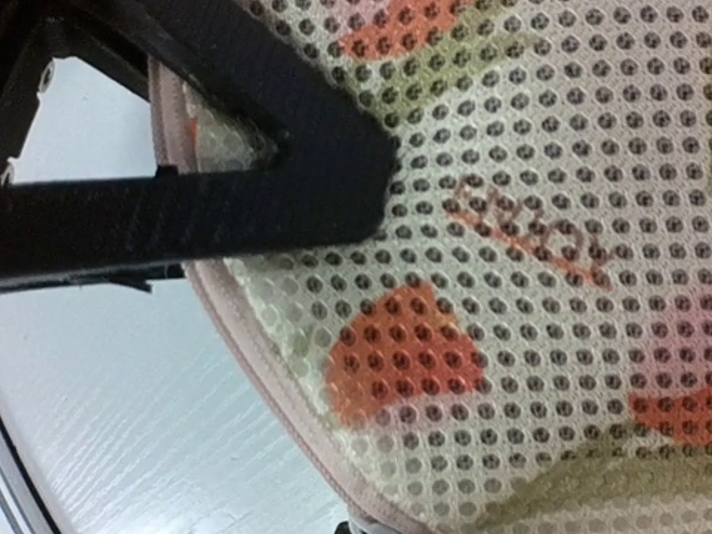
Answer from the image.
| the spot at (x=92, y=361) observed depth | 16.3 cm |
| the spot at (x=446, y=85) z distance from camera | 6.7 cm |
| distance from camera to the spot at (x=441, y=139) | 6.9 cm |
